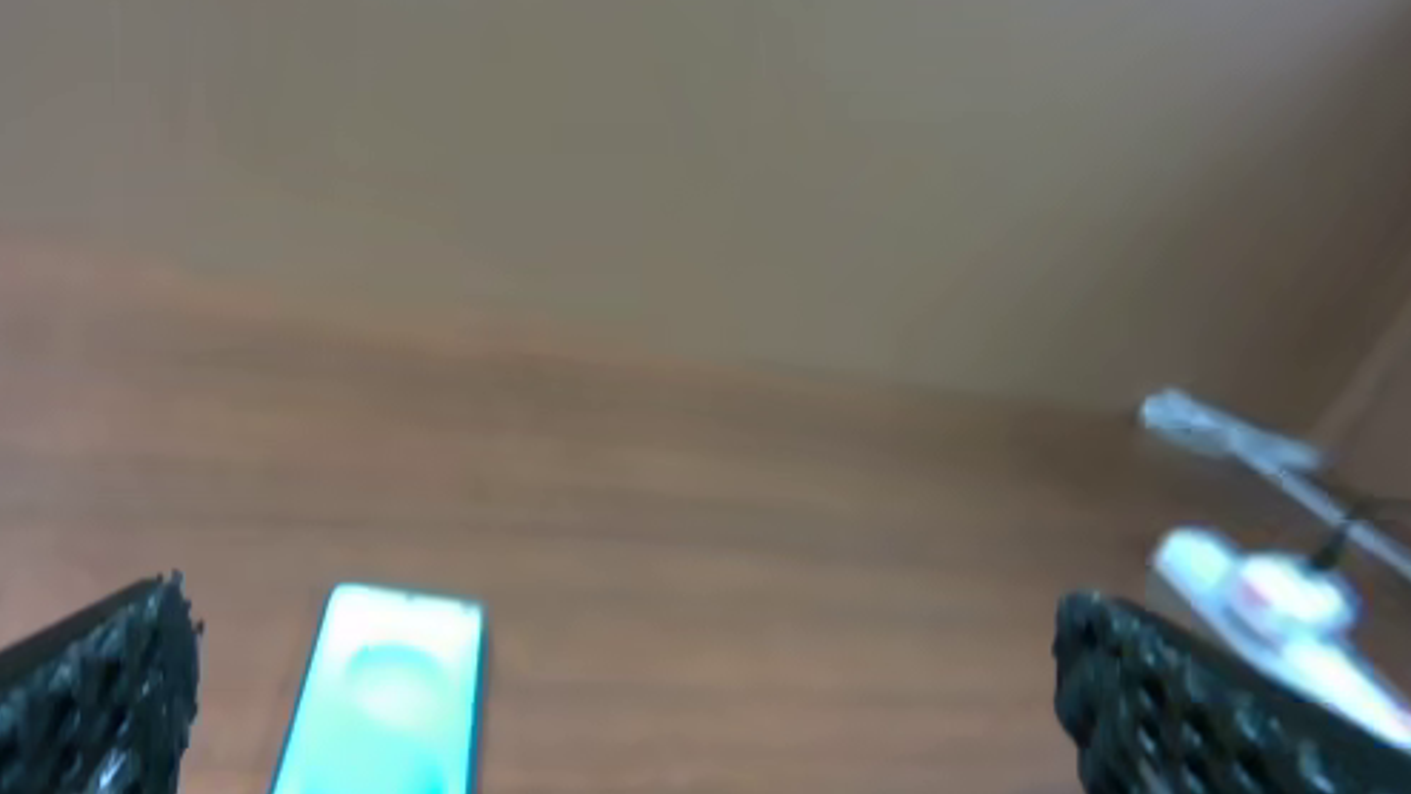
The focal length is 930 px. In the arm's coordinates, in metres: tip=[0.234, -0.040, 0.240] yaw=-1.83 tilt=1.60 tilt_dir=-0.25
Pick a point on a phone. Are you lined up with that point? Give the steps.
Phone: pixel (378, 755)
Spot straight below the gripper: below the image
Offset right in the image ≈ -0.028 m
Offset up in the image ≈ 0.171 m
Image right, in the arm's axes = (cos(yaw), sin(yaw)) = (cos(-1.83), sin(-1.83)) = (-0.256, -0.967)
Image up, in the arm's axes = (-sin(yaw), cos(yaw)) = (0.967, -0.256)
Move = offset right × image right + offset up × image up = -0.028 × (-0.256, -0.967) + 0.171 × (0.967, -0.256) = (0.173, -0.017) m
Target = tip + move = (0.234, -0.040) + (0.173, -0.017) = (0.407, -0.057) m
Distance to move = √(0.173² + (-0.017)²) = 0.174 m
Lined up (within 0.02 m)? 0.174 ≥ 0.02, so no
